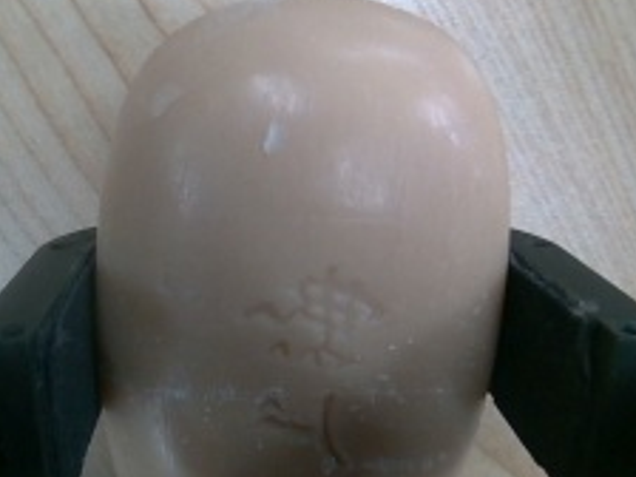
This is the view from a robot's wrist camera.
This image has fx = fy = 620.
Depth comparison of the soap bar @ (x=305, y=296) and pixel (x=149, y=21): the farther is pixel (x=149, y=21).
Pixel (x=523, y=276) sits 0.086 meters from the camera.
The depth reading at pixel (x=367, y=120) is 0.073 meters.
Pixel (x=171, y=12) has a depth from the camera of 0.101 meters.
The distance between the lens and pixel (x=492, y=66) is 0.112 meters.
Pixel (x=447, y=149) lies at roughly 0.076 meters from the camera.
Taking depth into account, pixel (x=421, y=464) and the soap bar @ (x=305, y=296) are 0.030 meters apart.
